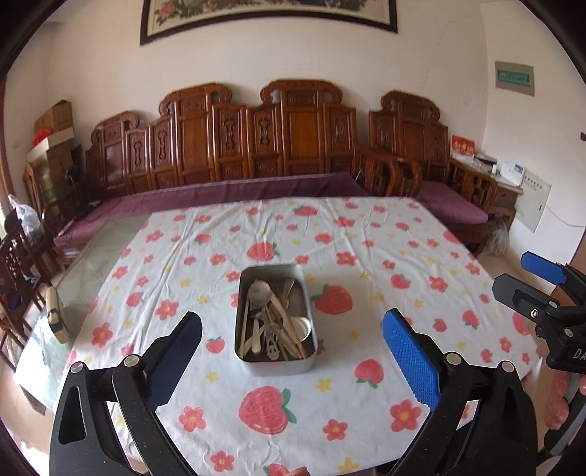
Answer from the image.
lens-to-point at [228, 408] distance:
26.5 centimetres
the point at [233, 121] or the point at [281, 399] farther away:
the point at [233, 121]
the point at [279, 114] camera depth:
122.5 centimetres
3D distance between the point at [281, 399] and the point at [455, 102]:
215.6 centimetres
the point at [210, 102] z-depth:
114.2 centimetres
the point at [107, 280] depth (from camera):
47.0 centimetres
